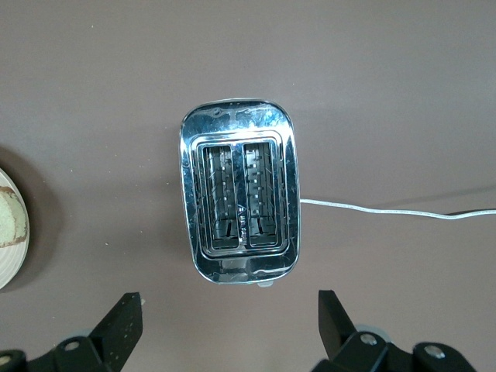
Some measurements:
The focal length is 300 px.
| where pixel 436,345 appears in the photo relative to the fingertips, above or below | Below. |
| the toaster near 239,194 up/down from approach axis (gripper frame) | 0.9 in up. |
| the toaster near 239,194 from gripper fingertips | 9.3 in. |
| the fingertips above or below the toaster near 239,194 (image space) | Below. |
